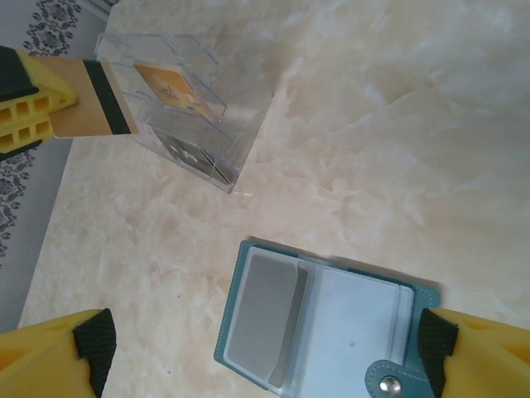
Q1. Which way should I push the tan card near x=79, y=112 to get it closer to the grey card near x=261, y=311: left or right, from the camera's view?
A1. right

Q2. If the tan card near x=79, y=112 started tipping sideways toward the grey card near x=261, y=311, which side of the tan card near x=79, y=112, right or left as the camera sees it, would need a brace?
A2. right

Q3. Which side edge, right or left, would the card holder near x=356, y=319 leave the frame through if it took the shortest horizontal path out?
A3. right

